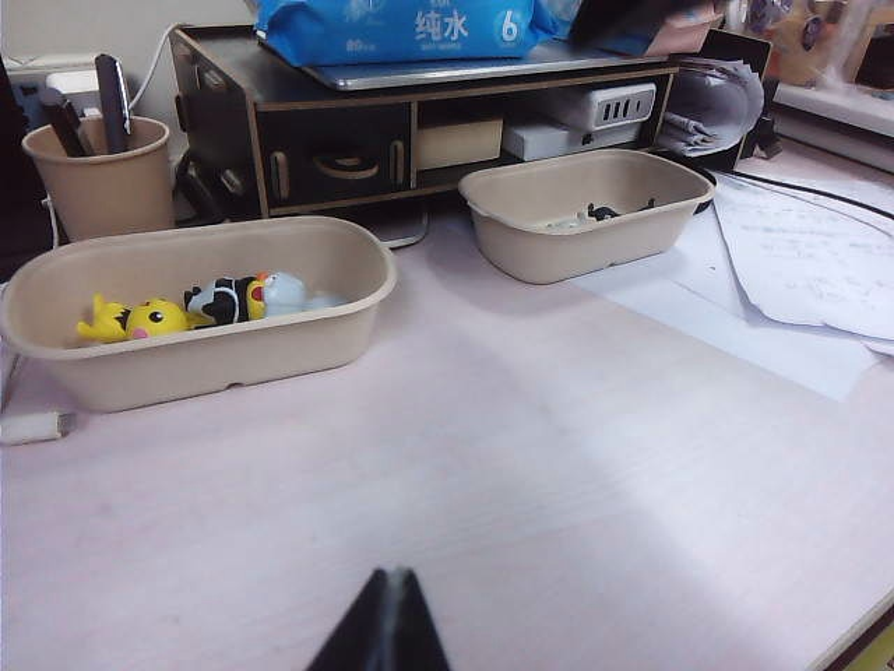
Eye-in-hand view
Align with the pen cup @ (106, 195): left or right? Looks like left.
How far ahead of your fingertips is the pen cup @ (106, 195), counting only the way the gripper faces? 27.7 centimetres along the approach axis.
